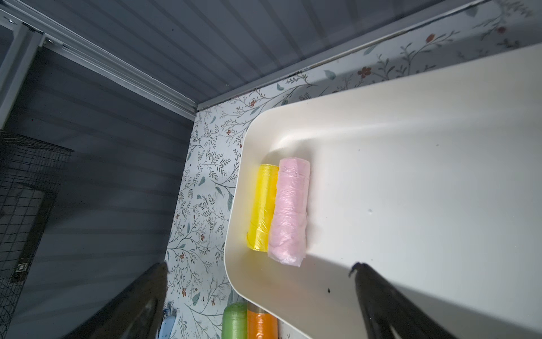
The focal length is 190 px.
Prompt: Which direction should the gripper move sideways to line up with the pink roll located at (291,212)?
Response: right

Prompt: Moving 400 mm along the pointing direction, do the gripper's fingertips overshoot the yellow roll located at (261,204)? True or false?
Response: True

